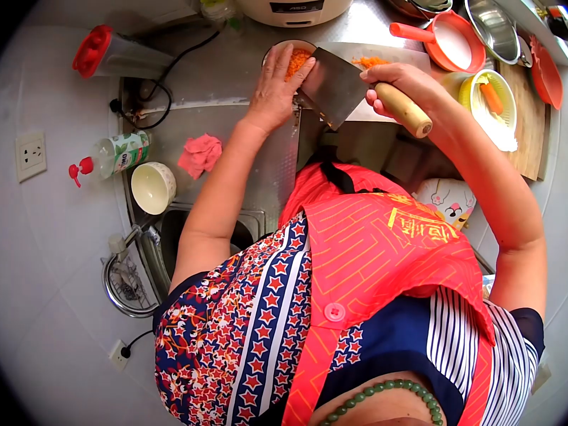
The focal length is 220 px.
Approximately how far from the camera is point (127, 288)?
49.3 centimetres

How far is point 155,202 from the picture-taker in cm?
53.2

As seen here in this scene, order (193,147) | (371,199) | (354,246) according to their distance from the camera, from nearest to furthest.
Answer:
(354,246)
(371,199)
(193,147)

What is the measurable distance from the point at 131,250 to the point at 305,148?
1058 millimetres

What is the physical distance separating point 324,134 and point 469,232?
98.9 cm

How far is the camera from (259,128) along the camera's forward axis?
1.105 ft

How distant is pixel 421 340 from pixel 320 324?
8.7 cm

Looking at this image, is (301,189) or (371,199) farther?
(301,189)

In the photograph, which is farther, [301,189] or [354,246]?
[301,189]

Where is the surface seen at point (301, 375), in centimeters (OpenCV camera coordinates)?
(1.0, 11.0, 11.8)

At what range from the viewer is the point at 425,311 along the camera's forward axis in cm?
14.6

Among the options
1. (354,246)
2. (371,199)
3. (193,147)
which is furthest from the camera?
(193,147)

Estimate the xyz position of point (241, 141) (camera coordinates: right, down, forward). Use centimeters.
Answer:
(-6.9, -11.6, 33.9)

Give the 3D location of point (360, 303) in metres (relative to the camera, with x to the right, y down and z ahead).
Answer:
(0.062, 0.074, 0.161)

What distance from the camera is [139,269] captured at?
0.655m

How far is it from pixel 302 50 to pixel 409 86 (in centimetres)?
30.1

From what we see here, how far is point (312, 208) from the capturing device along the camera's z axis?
0.776 feet

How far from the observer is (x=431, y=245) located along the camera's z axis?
0.642ft

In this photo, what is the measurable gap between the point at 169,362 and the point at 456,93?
75.4cm

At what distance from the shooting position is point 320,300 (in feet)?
0.526

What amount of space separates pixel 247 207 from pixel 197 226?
27.5cm

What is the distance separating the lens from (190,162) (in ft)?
1.702
